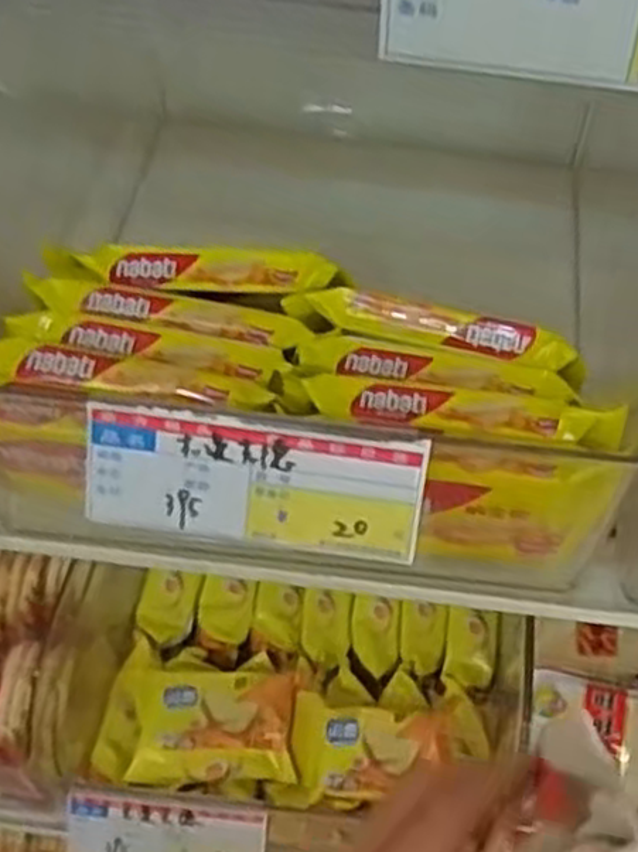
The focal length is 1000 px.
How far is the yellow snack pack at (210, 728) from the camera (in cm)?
56.9
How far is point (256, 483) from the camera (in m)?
0.311
